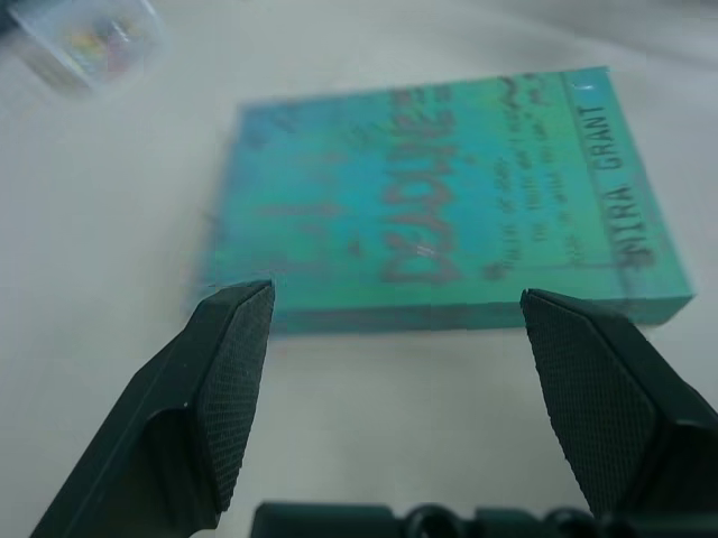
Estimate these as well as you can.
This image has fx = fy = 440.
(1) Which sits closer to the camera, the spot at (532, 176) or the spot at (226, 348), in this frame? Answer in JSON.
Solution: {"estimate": "spot at (226, 348)"}
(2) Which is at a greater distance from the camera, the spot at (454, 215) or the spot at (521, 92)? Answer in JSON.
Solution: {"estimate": "spot at (521, 92)"}
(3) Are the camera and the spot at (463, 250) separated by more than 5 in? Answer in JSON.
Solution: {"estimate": true}
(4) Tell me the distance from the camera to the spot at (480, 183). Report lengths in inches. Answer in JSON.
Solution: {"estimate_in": 9.5}
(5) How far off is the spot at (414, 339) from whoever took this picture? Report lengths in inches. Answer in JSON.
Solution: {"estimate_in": 9.1}
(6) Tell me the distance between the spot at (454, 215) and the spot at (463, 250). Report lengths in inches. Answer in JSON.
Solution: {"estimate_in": 0.9}
